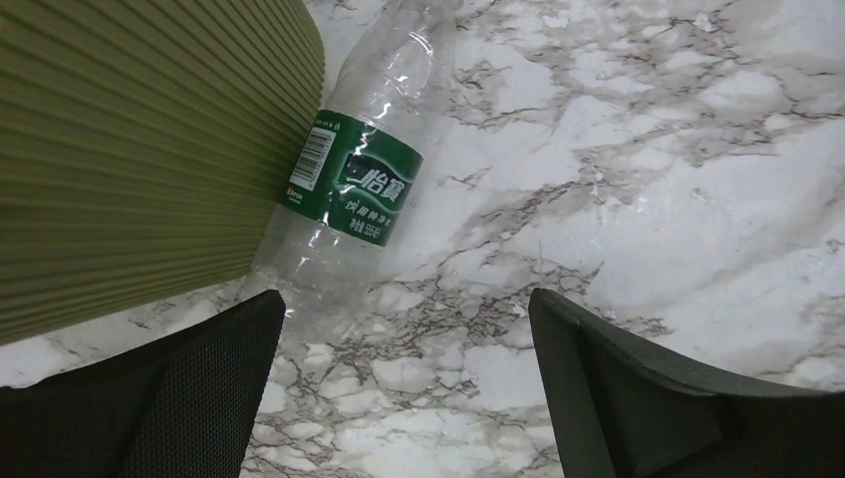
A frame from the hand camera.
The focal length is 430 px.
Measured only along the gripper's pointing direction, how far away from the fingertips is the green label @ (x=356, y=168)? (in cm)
Roughly 8.5 cm.
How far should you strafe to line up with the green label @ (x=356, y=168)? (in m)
Approximately 0.027 m left.
